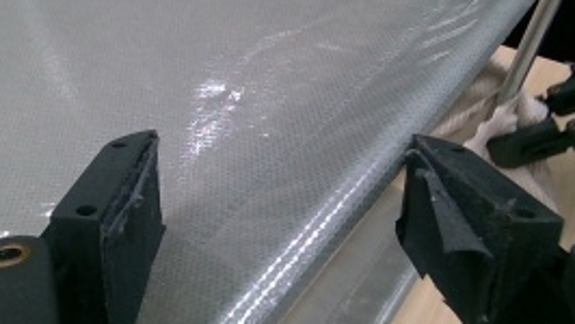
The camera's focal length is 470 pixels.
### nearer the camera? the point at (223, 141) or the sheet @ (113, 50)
the point at (223, 141)

